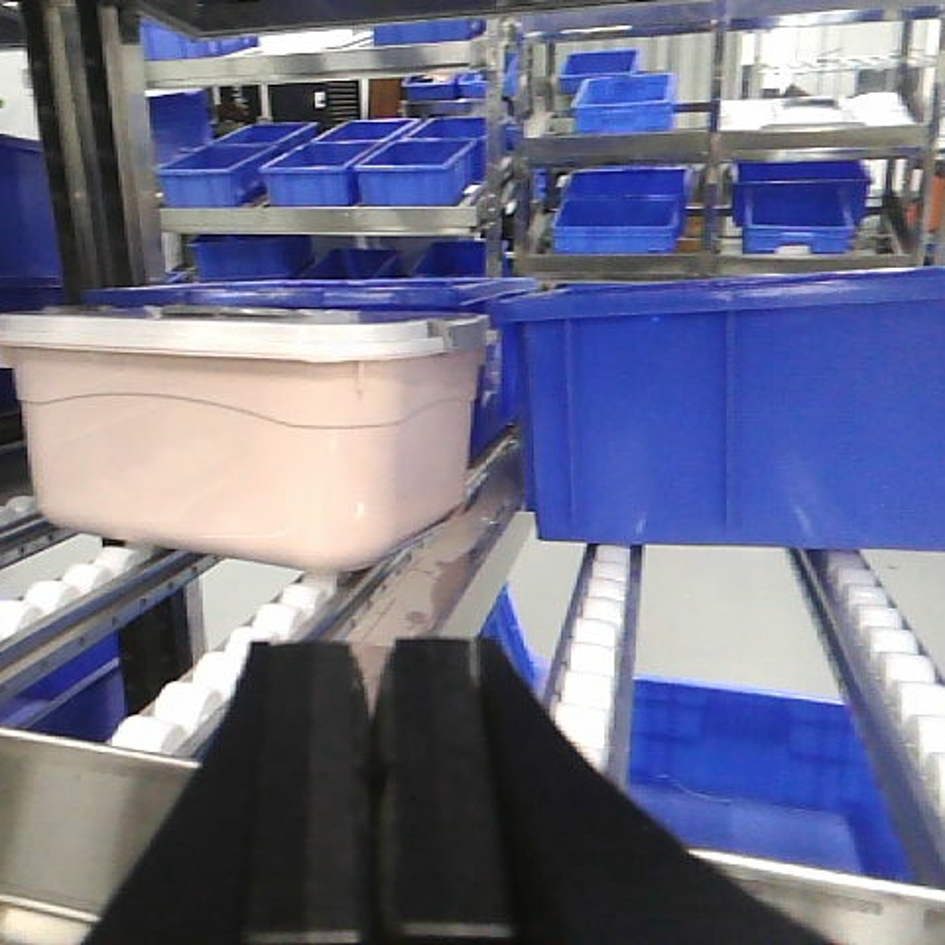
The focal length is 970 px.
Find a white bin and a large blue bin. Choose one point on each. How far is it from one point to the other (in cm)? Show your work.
White bin: pixel (237, 436), depth ~ 58.5 cm
Large blue bin: pixel (758, 404), depth ~ 63.3 cm
Offset in the image plane ~ 33.3 cm
Depth offset = 63.3 - 58.5 = 4.8 cm
Straight-line distance = sqrt(offset in the image plane**2 + depth offset**2) = sqrt(33.3**2 + 4.8**2) = 33.6 cm
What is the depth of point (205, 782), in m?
0.091
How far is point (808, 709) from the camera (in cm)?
124.7
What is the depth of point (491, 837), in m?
0.084
